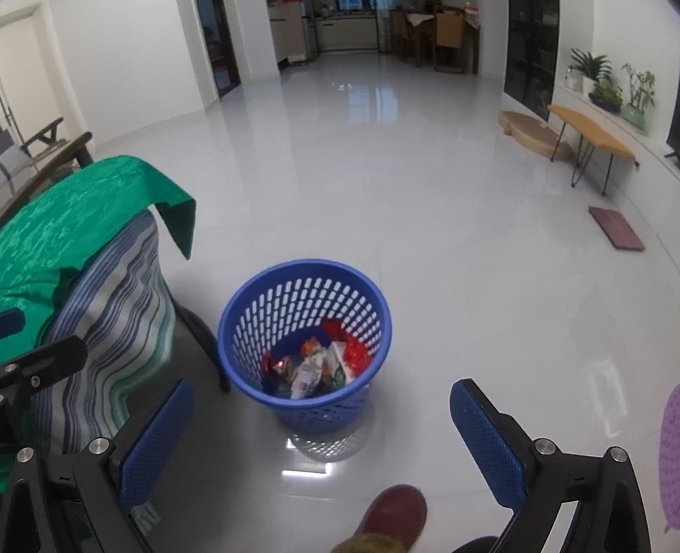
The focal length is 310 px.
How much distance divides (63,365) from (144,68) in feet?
9.492

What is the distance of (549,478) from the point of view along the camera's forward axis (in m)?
0.052

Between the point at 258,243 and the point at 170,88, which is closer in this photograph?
the point at 258,243

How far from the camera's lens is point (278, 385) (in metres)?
0.553

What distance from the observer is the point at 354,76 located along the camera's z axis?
259.6 centimetres

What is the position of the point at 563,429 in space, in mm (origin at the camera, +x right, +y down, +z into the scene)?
(507, 326, 483)

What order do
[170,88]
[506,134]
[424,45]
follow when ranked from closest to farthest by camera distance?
[506,134] < [170,88] < [424,45]

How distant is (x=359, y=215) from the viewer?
0.995 meters

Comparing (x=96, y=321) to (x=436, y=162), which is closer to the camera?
(x=96, y=321)

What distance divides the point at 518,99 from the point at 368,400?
2.493m

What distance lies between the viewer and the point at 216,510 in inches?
17.02

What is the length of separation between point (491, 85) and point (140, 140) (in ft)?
11.116

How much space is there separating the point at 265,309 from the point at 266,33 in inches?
141.02

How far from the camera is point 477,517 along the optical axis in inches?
15.69

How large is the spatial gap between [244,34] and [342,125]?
242.3 cm

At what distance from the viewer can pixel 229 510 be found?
0.436 meters

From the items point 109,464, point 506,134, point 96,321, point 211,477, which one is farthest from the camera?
point 506,134

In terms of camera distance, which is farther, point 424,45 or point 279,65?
point 279,65

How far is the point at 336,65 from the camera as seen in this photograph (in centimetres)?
319.5

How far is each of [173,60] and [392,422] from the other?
9.176 ft

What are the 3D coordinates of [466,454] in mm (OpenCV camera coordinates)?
(254, 341, 488)

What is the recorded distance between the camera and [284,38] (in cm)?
328.2

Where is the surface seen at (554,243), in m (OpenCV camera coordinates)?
(0.743, -0.122, 0.868)
